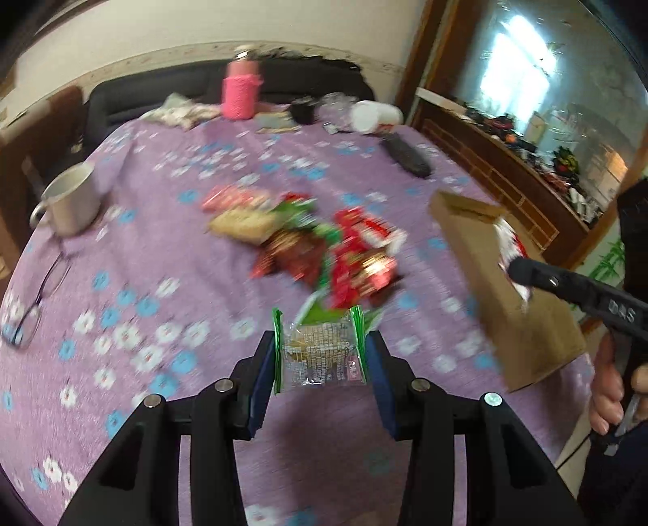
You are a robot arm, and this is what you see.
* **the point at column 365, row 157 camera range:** 44.5 cm
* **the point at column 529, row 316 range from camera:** 26.4 cm
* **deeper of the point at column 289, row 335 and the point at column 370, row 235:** The point at column 370, row 235
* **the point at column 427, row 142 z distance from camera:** 61.0 cm
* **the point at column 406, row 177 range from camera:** 42.6 cm
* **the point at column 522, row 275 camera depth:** 13.2 cm
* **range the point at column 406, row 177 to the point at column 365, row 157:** 9.0 cm
